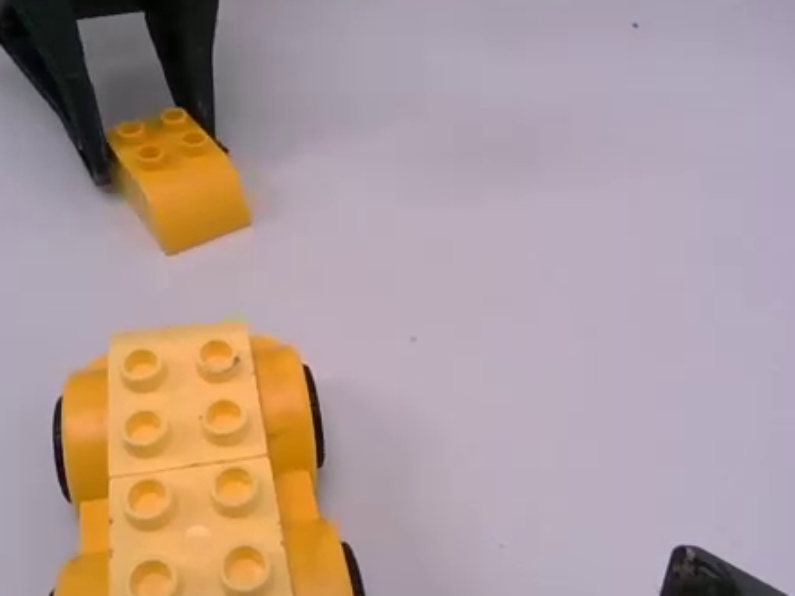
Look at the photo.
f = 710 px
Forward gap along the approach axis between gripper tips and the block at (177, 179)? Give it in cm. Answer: 15.9 centimetres.
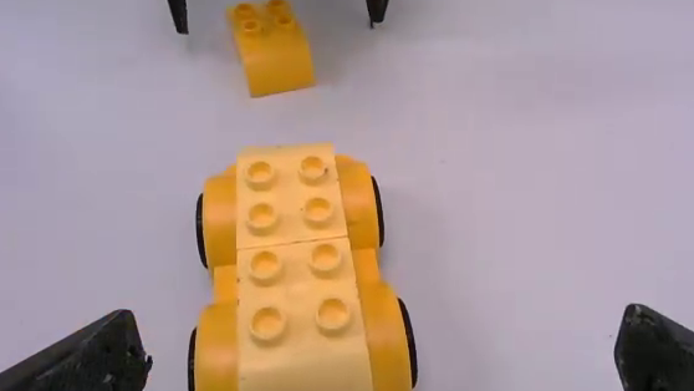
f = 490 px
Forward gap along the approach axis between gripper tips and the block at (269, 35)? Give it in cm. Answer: 16.2 centimetres.
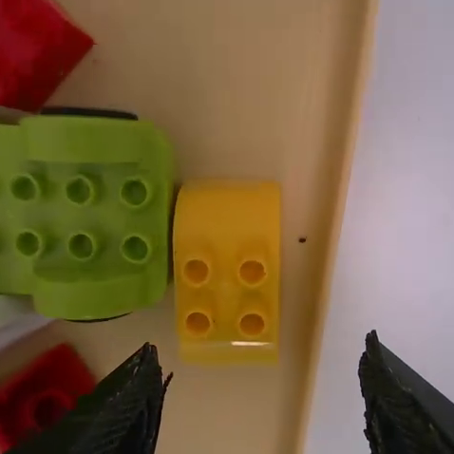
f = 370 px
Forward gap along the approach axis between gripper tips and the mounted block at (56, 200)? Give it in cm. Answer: 2.7 centimetres.
